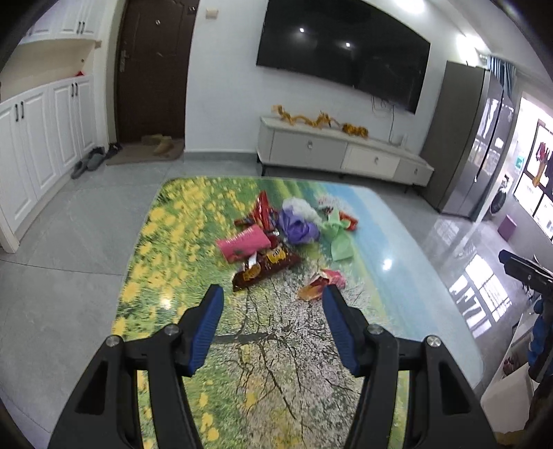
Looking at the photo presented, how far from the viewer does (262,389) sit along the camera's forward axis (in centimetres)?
17.9

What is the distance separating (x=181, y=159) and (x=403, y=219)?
1.915m

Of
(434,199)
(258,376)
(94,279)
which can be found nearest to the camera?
(258,376)

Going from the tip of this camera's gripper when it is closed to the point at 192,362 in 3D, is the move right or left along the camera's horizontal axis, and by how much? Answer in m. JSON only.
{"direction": "left", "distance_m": 0.029}

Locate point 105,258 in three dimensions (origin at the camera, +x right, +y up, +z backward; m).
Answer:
(-0.797, -0.124, -0.772)

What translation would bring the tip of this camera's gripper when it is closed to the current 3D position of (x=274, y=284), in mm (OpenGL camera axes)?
(2, -37, -160)

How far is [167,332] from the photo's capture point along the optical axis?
70 millimetres

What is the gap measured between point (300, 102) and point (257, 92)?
35.1cm

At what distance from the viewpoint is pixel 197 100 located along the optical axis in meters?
1.310

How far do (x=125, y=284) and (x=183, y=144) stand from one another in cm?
200.9

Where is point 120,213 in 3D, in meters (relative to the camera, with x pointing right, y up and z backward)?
(-0.911, 0.116, -1.021)

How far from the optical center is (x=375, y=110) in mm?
1553

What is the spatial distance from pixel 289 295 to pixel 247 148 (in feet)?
5.274

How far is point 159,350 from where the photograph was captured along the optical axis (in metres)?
0.060

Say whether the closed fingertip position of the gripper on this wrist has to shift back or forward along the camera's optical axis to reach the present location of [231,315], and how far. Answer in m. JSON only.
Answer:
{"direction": "forward", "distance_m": 0.113}

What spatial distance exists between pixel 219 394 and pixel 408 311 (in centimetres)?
29.9

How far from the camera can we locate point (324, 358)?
8.46 inches

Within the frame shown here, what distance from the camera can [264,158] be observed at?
1.456m

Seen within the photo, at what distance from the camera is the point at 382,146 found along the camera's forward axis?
158.2 centimetres

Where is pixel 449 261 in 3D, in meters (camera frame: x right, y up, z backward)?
(1.325, -0.215, -1.183)

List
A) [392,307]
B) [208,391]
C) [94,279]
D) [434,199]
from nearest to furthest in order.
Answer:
[208,391], [392,307], [94,279], [434,199]

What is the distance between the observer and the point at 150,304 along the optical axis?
0.230m

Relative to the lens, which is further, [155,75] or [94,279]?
[155,75]

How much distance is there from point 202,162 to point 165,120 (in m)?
0.844

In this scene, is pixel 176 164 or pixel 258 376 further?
pixel 176 164

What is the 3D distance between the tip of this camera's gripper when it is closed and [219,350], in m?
0.137

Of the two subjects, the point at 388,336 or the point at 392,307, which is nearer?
the point at 388,336
